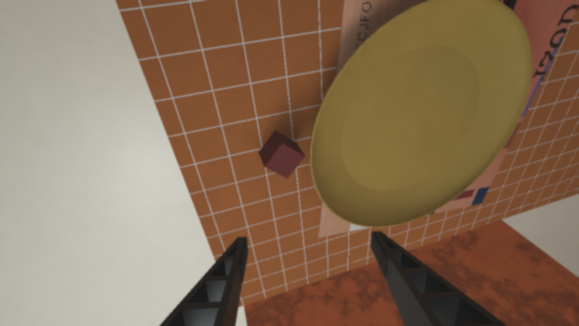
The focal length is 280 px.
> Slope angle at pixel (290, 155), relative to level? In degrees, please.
1
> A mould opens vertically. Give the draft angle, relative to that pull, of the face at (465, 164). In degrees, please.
69
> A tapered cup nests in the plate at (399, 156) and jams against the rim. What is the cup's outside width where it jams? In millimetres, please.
266
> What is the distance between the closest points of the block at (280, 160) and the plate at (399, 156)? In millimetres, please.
6
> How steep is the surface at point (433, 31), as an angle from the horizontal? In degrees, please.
16
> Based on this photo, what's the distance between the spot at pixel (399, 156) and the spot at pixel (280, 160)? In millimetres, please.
164
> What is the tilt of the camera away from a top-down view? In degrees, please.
36
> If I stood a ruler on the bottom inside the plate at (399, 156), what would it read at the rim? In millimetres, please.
22
